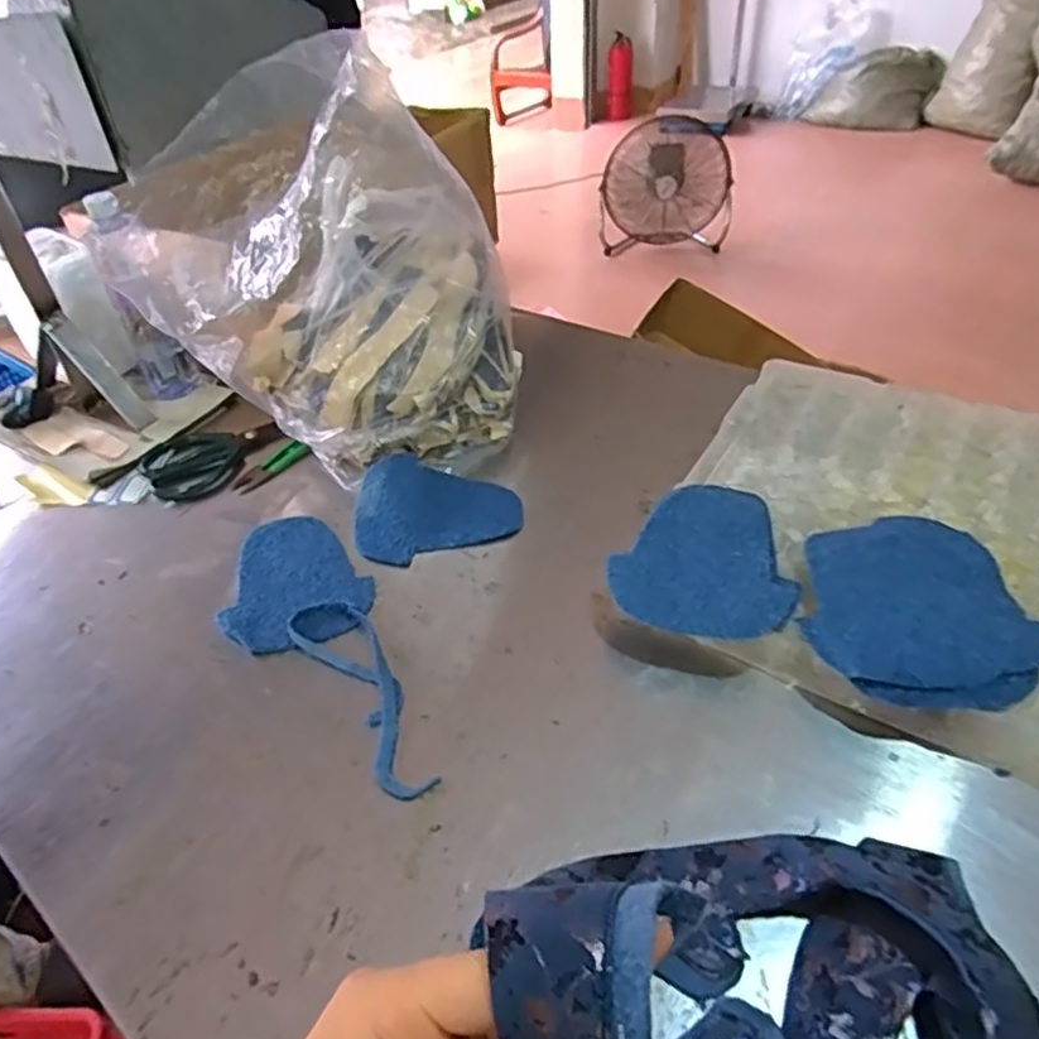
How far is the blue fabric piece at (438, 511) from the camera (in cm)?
69.2
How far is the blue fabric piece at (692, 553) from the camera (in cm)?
57.5
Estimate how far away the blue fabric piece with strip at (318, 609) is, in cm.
59.6
